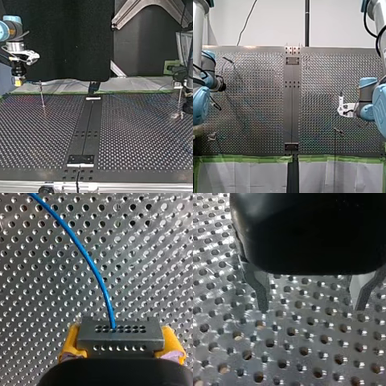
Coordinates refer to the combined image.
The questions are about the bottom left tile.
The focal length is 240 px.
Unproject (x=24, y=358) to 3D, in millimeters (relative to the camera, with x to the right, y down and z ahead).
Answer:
(-128, 124, 444)

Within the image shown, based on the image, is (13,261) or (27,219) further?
(13,261)

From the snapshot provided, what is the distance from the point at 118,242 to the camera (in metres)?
0.33

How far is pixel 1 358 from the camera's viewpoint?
44.9cm

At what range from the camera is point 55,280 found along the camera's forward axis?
0.37m

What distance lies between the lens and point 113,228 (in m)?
0.32

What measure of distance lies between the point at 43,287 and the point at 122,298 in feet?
0.40

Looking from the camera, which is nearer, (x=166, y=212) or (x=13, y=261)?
(x=166, y=212)

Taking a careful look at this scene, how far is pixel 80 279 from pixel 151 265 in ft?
0.34

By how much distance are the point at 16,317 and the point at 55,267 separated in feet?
0.38

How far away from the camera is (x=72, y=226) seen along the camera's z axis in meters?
0.33

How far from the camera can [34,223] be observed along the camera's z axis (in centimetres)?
33.2

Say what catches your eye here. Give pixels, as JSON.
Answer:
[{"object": "blue cable", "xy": [87, 256]}, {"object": "grey connector", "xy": [120, 334]}]

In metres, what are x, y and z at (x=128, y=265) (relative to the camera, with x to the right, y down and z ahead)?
(0.045, -0.035, 0.342)

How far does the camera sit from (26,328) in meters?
0.41

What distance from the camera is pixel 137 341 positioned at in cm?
11.4

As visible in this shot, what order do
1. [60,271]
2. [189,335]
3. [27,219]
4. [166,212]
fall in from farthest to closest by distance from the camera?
[189,335], [60,271], [27,219], [166,212]

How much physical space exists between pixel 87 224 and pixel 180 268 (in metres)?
0.14
